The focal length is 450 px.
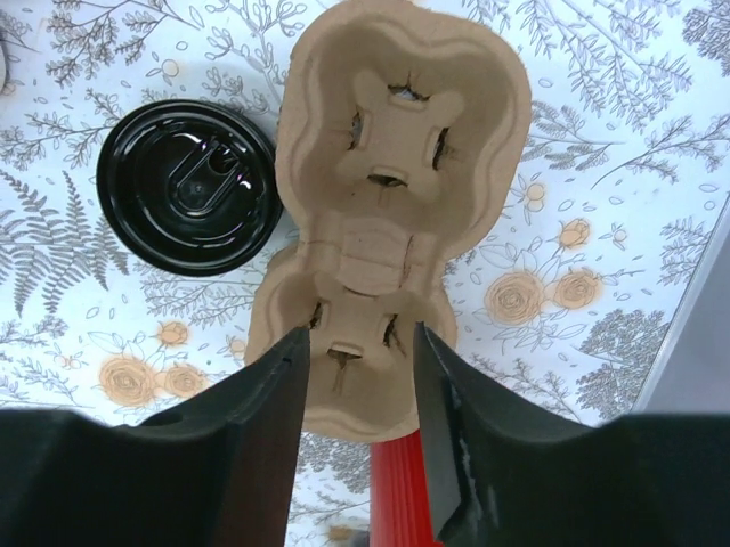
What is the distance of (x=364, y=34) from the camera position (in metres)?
0.18

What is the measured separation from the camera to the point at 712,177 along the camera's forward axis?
0.883 feet

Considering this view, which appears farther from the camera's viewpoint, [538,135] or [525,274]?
[525,274]

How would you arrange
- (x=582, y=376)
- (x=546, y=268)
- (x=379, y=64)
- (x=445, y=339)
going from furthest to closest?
(x=582, y=376)
(x=546, y=268)
(x=445, y=339)
(x=379, y=64)

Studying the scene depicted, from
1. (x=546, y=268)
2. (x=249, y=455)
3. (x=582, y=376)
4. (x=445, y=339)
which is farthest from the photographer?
(x=582, y=376)

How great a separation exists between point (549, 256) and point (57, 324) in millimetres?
334

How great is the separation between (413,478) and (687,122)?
258 mm

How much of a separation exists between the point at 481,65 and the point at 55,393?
1.170 ft

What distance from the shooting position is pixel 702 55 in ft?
0.80

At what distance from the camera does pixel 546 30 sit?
0.24 metres

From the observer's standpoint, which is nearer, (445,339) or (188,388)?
(445,339)

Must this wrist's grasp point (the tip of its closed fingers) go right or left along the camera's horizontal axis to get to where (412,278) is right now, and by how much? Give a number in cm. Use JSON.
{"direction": "right", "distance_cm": 2.4}

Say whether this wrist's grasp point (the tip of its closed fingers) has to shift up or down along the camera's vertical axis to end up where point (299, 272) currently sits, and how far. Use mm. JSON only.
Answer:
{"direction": "up", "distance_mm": 22}

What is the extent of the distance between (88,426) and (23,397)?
380 mm

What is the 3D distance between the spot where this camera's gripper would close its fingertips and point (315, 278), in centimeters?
8.4

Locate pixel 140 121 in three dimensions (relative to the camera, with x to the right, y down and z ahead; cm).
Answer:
(-10.7, -7.5, 21.2)

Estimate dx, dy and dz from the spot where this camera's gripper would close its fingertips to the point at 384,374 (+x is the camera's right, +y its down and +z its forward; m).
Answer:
(0.013, 0.038, 0.117)

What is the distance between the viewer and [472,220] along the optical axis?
20.5 centimetres

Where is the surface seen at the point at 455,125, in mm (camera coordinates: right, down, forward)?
(45, -76, 222)

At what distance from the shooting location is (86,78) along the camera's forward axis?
0.818 feet

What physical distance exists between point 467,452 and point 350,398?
0.19 meters

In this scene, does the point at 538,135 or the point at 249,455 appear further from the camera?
the point at 538,135

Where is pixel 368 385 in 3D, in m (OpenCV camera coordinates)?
(0.002, 0.063, 0.262)

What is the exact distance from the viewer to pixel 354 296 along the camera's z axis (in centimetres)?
26.1

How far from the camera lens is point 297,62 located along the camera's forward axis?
185 mm

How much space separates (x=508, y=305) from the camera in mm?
300

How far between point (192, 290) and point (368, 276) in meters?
0.14
